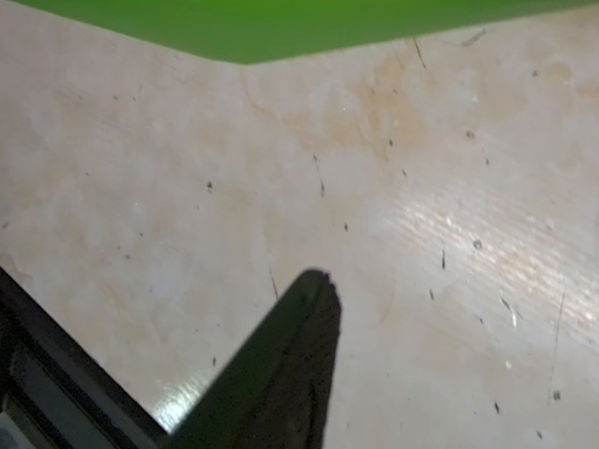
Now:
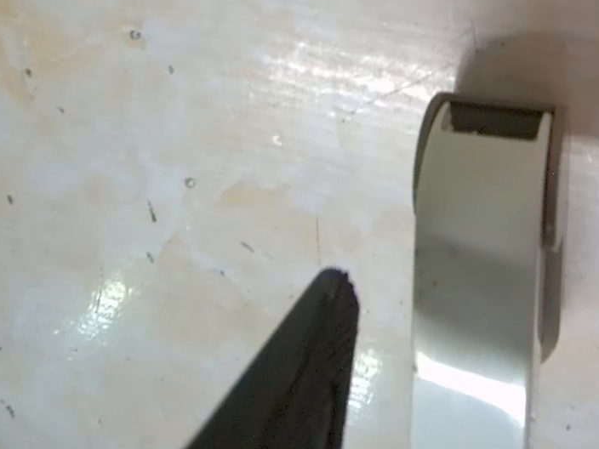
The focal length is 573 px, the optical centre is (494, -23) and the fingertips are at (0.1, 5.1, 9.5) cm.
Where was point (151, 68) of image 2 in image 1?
[474, 158]
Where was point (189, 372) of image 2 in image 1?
[432, 398]
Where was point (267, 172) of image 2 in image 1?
[536, 250]
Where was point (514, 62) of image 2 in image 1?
out of view
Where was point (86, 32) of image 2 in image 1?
[438, 125]
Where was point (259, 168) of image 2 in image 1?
[530, 245]
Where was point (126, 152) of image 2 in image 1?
[439, 212]
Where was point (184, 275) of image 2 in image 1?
[453, 316]
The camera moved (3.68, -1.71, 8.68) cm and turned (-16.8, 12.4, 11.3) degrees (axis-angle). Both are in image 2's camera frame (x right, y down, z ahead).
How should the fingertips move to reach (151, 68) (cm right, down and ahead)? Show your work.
Match in image 1: (474, 158)
Lens distortion: small
Without the rotation = (474, 158) rotated by (16.8, -12.4, -11.3) degrees = (370, 0)
Disparity in x = 370 - 151 = 219 px
Pixels from centre = 370 - 494 = -124 px
Depth = (focal length * move right - pixels from centre * move ahead) / disparity = (573 * 3.68 - (-124) * 8.68) / 219 = (2108.64 - (-1076.32)) / 219 = 3184.96 / 219 = 14.5 cm
Right of the camera = (x - centre x) * depth / focal length = (151 - 494) * 14.5 / 573 = -8.7 cm
Down from the camera = (y - centre y) * depth / focal length = (68 - (-23)) * 14.5 / 573 = 2.3 cm
From the fingertips = (right, down, depth) - fingertips = (-8.7, 2.3, 14.5) - (0.1, 5.1, 9.5) = (-8.8, -2.8, 5.0) cm
Between the fingers? no
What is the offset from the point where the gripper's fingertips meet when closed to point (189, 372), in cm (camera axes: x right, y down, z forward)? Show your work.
Match in image 1: (432, 398)
Lens distortion: small
Without the rotation = (432, 398) rotated by (16.8, -12.4, -11.3) degrees = (381, 203)
Disparity in x = 381 - 189 = 192 px
Pixels from centre = 381 - 494 = -113 px
Depth = (focal length * move right - pixels from centre * move ahead) / disparity = (573 * 3.68 - (-113) * 8.68) / 192 = (2108.64 - (-980.84)) / 192 = 3089.48 / 192 = 16.1 cm
Right of the camera ≈ -8.6 cm
Down from the camera ≈ 10.4 cm
From the fingertips = (right, down, depth) - fingertips = (-8.6, 10.4, 16.1) - (0.1, 5.1, 9.5) = (-8.7, 5.3, 6.6) cm
Between the fingers? no
